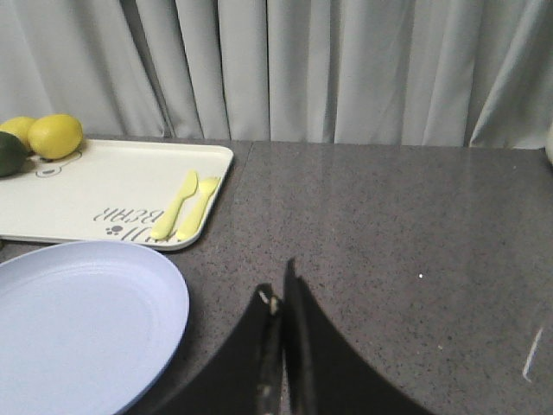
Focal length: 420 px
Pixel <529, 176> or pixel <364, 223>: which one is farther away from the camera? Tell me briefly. Looks like pixel <529, 176>.
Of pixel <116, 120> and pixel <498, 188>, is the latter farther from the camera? no
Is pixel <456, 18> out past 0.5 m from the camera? yes
